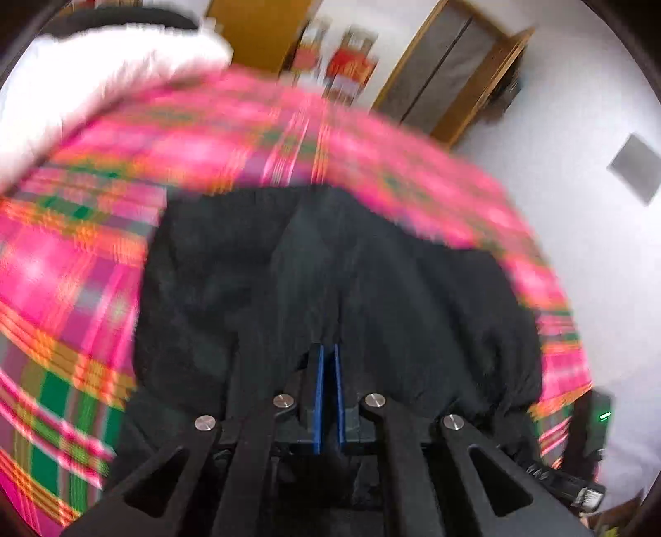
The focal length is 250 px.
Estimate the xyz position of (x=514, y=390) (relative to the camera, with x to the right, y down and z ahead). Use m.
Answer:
(0.155, 0.088, 0.153)

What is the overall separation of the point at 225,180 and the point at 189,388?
0.274 meters

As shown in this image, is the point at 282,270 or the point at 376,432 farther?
the point at 282,270

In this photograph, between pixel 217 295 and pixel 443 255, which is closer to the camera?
pixel 217 295

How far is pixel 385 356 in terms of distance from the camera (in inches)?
6.06

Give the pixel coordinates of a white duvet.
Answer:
[83, 83]

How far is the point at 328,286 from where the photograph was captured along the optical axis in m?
0.165

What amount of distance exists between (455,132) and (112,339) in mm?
2350

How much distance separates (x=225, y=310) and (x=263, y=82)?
93.5 cm

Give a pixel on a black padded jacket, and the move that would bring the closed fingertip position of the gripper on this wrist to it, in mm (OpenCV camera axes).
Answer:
[372,289], offset (32, -31, 41)

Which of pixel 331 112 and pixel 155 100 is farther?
pixel 331 112

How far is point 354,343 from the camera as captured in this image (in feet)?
0.497

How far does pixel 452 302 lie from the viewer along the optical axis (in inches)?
7.40

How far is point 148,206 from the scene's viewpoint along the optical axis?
233 mm

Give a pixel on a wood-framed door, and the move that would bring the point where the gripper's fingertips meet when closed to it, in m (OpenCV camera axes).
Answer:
[446, 83], offset (1.349, -2.279, 1.801)

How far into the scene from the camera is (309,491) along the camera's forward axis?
0.354ft

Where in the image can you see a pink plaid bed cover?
(62,269)

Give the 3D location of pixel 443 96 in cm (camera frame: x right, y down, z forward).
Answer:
(134.0, -213.8, 207.2)

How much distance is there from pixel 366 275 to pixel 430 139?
3070 millimetres

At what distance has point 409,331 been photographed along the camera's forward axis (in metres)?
0.166

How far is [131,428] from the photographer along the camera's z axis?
0.326ft
